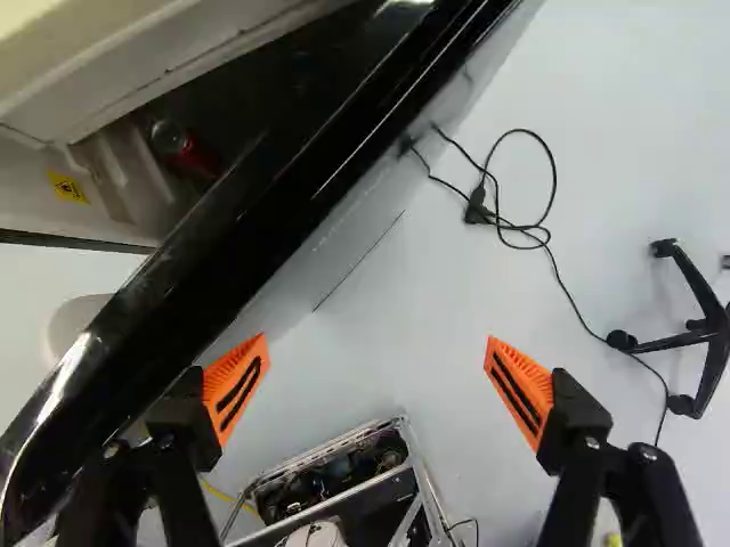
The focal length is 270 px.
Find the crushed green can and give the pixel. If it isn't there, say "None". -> None
